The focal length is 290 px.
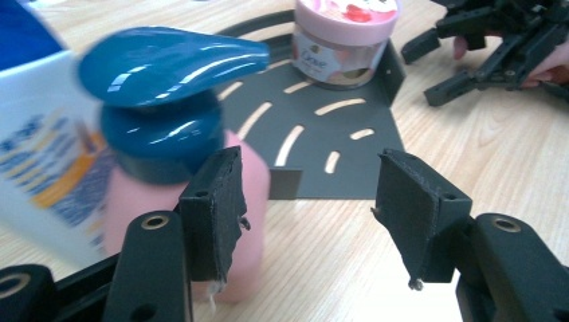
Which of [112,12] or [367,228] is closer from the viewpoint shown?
[367,228]

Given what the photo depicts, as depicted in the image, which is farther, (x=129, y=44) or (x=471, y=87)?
(x=471, y=87)

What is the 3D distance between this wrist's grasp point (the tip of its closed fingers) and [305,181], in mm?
117

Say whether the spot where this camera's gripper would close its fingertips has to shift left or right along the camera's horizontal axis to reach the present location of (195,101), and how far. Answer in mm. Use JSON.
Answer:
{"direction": "left", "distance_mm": 37}

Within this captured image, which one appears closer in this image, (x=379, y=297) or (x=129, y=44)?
(x=129, y=44)

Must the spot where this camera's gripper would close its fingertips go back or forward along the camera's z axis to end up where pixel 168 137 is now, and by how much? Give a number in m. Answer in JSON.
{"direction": "back", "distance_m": 0.024}

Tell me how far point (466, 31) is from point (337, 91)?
0.150 m

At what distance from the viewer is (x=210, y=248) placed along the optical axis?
0.073 meters

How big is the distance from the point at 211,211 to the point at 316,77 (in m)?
0.243

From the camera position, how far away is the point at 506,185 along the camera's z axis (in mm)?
247

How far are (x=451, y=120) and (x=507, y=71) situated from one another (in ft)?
0.198

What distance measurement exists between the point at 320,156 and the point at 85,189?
17.1 centimetres

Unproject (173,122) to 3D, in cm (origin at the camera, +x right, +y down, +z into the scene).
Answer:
(-3.4, -1.2, 8.9)

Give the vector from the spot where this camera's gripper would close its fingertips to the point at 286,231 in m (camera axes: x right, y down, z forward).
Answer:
(-0.008, 0.042, 0.092)

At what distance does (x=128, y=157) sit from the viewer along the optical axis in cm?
9.1

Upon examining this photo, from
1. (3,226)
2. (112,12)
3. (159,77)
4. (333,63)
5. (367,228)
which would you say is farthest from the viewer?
(112,12)

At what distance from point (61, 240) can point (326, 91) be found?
24.3 centimetres

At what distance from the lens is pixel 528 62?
24.4cm

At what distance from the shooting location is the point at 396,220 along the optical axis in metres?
0.092

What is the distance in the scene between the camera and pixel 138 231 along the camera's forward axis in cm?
6.6

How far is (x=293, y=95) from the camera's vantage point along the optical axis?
0.939 ft

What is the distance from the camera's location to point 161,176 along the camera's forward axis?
3.30 inches

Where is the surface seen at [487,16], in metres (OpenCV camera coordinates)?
(0.196, -0.140, 0.279)

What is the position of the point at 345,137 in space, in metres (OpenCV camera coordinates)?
(0.054, -0.021, 0.261)

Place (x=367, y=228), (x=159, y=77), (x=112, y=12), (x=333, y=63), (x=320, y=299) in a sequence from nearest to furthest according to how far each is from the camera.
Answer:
(x=159, y=77)
(x=320, y=299)
(x=367, y=228)
(x=333, y=63)
(x=112, y=12)

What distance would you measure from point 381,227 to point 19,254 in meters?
0.240

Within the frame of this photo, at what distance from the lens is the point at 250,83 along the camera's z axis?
0.954 feet
